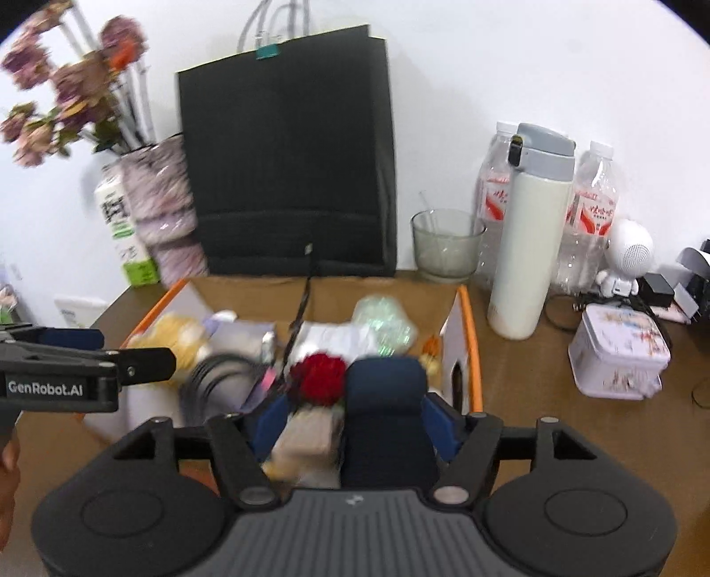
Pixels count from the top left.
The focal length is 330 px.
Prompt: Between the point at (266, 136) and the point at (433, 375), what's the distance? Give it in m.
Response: ~0.302 m.

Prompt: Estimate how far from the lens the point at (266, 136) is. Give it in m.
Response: ~0.308 m.

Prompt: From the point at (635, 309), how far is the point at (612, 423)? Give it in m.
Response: ~0.229 m.

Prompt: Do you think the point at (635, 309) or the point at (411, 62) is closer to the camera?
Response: The point at (411, 62).

